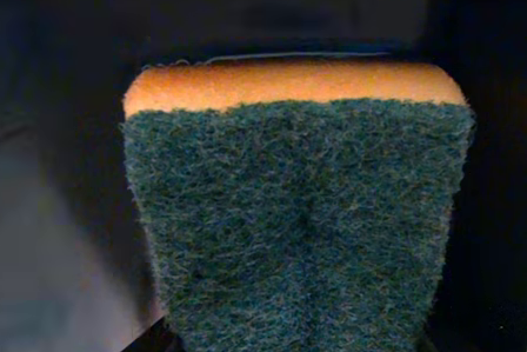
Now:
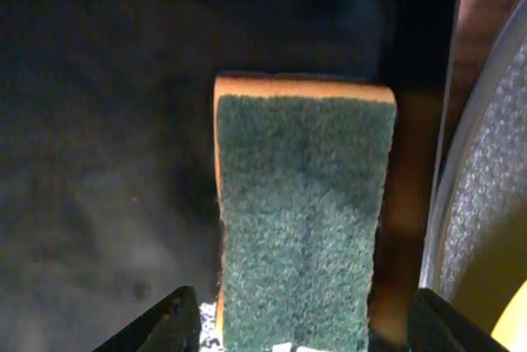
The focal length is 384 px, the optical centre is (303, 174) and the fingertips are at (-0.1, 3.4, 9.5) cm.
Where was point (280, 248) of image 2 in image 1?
[274, 348]
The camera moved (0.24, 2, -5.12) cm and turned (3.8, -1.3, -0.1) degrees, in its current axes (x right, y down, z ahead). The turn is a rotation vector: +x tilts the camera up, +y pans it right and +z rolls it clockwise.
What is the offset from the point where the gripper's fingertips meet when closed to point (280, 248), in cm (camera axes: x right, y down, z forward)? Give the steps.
Same point in image 1: (274, 348)
Lens distortion: small
Without the rotation = (274, 348) rotated by (-3.8, 1.3, 0.1) degrees = (282, 379)
Shift in y = 379 - 248 = 131 px
Pixels from centre = 379 - 174 = 205 px
Depth = (focal length * move down - pixels from centre * move ahead) / shift = (384 * 2 - 205 * (-5.12)) / 131 = (768 - (-1049.6)) / 131 = 1817.6 / 131 = 13.9 cm
Right of the camera = (x - centre x) * depth / focal length = (280 - 303) * 13.9 / 384 = -0.8 cm
Down from the camera = (y - centre y) * depth / focal length = (248 - 174) * 13.9 / 384 = 2.7 cm
Offset = (right, down, depth) - fingertips = (-0.8, 2.7, 13.9) - (-0.1, 3.4, 9.5) = (-0.7, -0.7, 4.4) cm
Would the fingertips close on that exact spot? no
